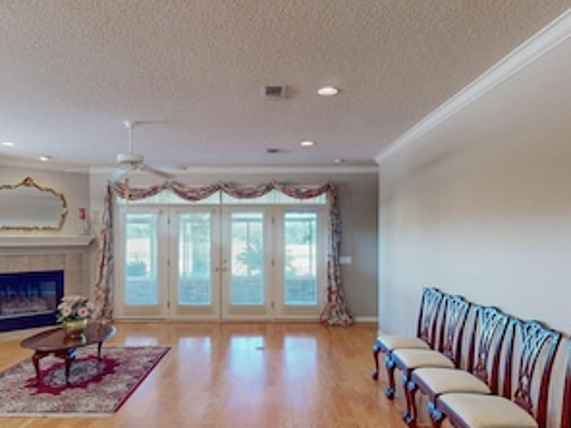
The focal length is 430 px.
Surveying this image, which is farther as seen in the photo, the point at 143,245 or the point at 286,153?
the point at 143,245

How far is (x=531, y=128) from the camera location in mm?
2717

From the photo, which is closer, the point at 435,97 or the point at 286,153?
the point at 435,97

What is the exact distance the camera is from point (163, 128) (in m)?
4.42

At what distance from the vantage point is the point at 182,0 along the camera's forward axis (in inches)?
81.8

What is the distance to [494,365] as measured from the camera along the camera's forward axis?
112 inches

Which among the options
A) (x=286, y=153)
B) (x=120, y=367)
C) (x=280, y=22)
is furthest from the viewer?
(x=286, y=153)

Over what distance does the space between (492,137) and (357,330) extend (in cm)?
414

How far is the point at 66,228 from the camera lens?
6.73 m

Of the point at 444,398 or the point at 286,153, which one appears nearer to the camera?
the point at 444,398

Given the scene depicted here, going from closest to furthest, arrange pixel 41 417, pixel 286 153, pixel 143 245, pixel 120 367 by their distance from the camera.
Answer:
pixel 41 417, pixel 120 367, pixel 286 153, pixel 143 245

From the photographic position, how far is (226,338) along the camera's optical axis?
597 cm

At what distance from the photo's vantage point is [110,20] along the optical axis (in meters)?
2.24

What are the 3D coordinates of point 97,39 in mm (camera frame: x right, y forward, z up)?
(-1083, 2448, 987)

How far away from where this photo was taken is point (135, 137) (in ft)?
15.7

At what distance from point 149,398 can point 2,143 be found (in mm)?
3597

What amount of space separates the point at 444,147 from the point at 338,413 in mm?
2515

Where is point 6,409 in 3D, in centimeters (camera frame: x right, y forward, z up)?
(-233, 338, -164)

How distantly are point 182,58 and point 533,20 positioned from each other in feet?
6.49

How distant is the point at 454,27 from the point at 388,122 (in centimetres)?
195

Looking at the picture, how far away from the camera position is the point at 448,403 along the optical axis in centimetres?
251

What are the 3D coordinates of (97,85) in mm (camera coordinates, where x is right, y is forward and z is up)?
(-1415, 3184, 947)

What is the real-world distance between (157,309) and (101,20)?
557 centimetres
